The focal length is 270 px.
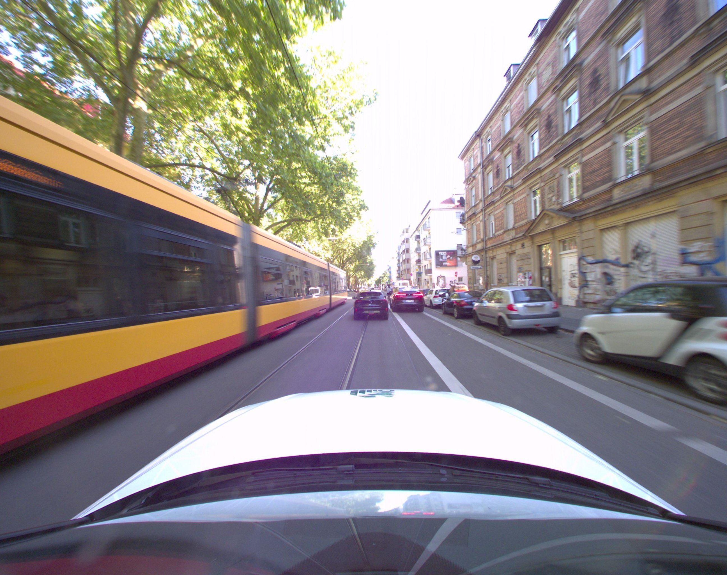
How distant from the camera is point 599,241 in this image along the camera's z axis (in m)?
12.6

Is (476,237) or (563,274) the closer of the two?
(563,274)

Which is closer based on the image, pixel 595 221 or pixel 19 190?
pixel 19 190

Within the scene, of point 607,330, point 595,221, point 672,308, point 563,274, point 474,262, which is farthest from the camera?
point 474,262

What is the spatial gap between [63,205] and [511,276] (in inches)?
902

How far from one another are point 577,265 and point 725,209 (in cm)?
605

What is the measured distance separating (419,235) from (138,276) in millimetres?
56119

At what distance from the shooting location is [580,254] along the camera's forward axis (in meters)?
13.5

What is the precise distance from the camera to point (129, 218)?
11.1 ft

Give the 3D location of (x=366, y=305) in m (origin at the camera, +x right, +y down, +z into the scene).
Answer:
(-0.10, 0.91, 12.71)

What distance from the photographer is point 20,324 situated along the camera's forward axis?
2338 millimetres

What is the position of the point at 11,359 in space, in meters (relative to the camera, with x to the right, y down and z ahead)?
(-2.96, 0.60, 2.25)

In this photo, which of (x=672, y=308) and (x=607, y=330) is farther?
(x=607, y=330)

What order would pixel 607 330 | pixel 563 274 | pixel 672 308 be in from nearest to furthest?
pixel 672 308, pixel 607 330, pixel 563 274

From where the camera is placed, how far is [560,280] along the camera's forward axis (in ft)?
49.9

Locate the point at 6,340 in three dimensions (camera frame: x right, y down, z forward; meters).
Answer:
(-2.99, 0.44, 2.24)

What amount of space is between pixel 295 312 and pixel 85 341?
23.4 feet

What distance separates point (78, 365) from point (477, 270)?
2844 centimetres

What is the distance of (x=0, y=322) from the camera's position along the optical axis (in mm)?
2284

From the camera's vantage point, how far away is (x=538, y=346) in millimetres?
6878

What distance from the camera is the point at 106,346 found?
3051 millimetres

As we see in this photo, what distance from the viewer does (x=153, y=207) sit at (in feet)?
12.7

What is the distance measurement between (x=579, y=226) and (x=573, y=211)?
3.39 feet
